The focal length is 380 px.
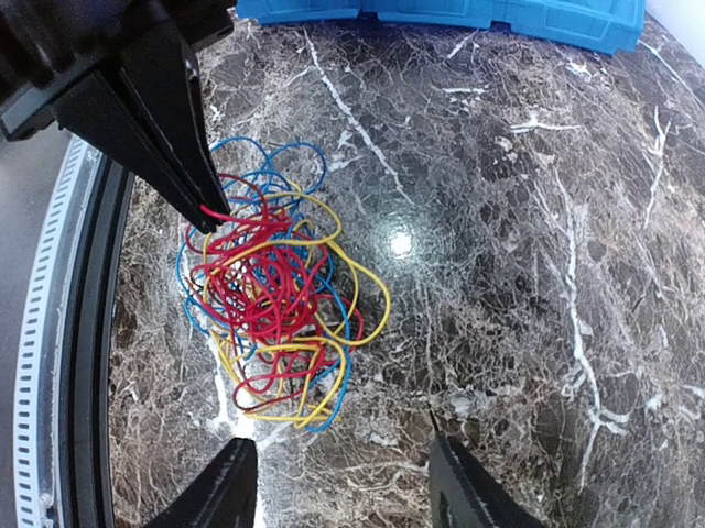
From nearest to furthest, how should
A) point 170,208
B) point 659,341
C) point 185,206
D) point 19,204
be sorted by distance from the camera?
point 185,206 < point 659,341 < point 170,208 < point 19,204

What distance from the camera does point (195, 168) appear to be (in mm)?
127

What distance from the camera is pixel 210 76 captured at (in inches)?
14.52

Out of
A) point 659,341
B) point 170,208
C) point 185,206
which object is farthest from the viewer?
point 170,208

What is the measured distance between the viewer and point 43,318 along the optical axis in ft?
0.878

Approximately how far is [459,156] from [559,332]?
5.86 inches

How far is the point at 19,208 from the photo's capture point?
33.9 centimetres

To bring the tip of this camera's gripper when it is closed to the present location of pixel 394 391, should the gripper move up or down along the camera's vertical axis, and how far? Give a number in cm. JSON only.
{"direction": "down", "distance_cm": 2.2}

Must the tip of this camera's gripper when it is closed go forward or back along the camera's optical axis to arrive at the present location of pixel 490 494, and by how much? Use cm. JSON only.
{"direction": "back", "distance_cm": 3.1}

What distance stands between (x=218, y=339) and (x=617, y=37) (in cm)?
47.3

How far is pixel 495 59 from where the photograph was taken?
0.318m

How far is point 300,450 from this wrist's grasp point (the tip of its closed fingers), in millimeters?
127

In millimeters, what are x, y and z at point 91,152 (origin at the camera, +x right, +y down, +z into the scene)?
(-281, -127, 348)

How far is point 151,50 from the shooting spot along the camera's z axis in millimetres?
95

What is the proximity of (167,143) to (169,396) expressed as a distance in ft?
0.593

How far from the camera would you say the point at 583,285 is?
218mm

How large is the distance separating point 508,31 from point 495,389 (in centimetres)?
37.4

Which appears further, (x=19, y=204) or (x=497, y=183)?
(x=19, y=204)

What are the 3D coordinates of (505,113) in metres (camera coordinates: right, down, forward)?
(0.140, -0.130, 0.286)

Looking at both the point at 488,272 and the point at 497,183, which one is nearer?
the point at 488,272

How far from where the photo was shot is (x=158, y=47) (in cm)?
9.6

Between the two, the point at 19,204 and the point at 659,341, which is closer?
the point at 659,341

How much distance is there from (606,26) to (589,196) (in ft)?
0.692

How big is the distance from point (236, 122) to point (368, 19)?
0.205 m

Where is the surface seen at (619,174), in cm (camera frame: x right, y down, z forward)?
(22.8, -7.4, 24.7)

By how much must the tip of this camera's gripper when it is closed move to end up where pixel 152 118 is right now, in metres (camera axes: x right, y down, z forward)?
(-0.064, -0.101, 0.016)

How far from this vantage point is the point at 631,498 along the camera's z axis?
155mm
